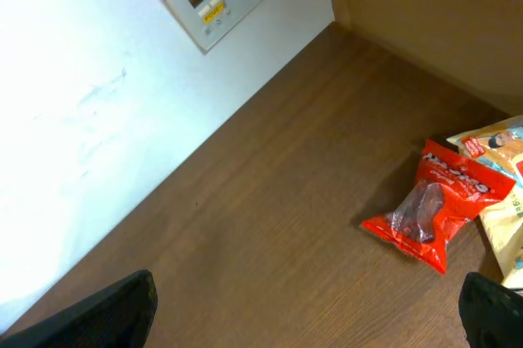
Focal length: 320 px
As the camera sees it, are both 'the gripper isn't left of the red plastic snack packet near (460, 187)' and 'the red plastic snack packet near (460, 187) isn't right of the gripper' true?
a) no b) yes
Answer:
a
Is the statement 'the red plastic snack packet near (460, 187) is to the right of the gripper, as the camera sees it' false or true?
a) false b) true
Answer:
b
